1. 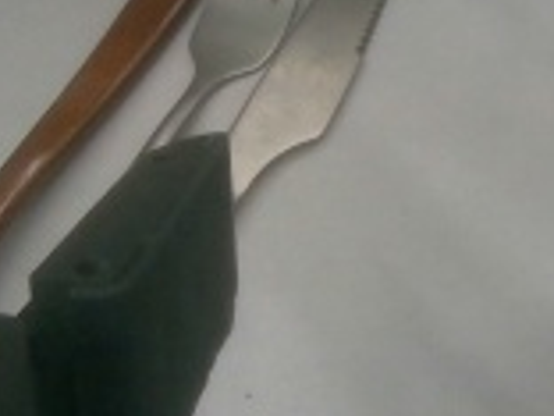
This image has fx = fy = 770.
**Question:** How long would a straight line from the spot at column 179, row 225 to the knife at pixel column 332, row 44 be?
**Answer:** 12.6 centimetres

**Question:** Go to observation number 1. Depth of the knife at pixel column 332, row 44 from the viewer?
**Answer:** 19.8 centimetres

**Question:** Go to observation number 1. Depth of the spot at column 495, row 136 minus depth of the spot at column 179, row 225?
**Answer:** 10.0 centimetres

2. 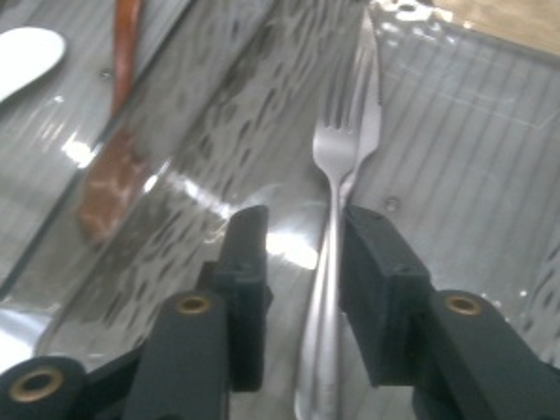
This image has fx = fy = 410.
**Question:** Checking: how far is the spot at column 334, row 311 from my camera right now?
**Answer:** 18.9 centimetres

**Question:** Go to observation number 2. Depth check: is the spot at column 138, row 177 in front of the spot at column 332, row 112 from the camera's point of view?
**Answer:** yes

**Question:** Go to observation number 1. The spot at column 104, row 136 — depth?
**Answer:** 19.4 centimetres

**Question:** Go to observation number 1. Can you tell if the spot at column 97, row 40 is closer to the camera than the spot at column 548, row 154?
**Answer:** no

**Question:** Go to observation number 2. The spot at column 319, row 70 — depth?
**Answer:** 23.5 centimetres

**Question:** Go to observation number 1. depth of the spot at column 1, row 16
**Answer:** 21.6 centimetres

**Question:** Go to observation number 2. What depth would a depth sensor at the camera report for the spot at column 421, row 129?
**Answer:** 22.1 centimetres

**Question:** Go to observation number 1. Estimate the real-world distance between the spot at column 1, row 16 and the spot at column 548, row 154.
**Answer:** 14.9 centimetres

